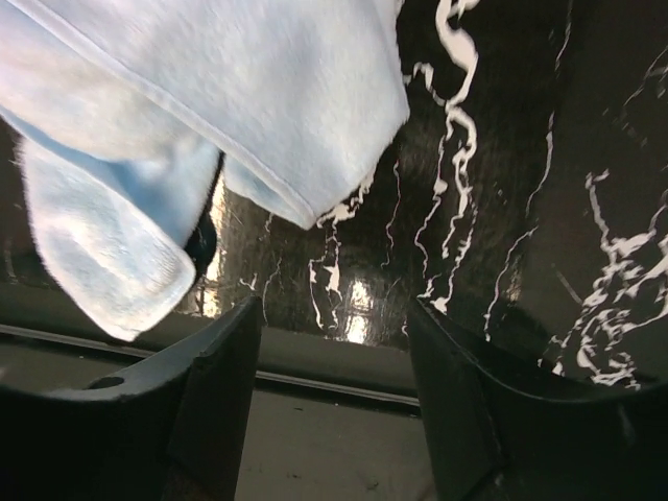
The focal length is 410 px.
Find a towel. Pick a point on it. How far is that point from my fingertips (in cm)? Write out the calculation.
Where the fingertips would meet: pixel (333, 308), depth ≈ 14.9 cm
Towel: pixel (126, 93), depth ≈ 16.6 cm
Forward = object depth - fingertip depth = 16.6 - 14.9 = 1.7 cm
Right of the fingertips ≈ -8.5 cm
Down from the fingertips ≈ -8.6 cm
Straight-line distance = √(forward² + right² + down²) = √(1.7² + (-8.5)² + (-8.6)²) = 12.2 cm
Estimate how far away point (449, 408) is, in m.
0.10
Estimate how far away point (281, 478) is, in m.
0.28
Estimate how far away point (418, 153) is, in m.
0.22
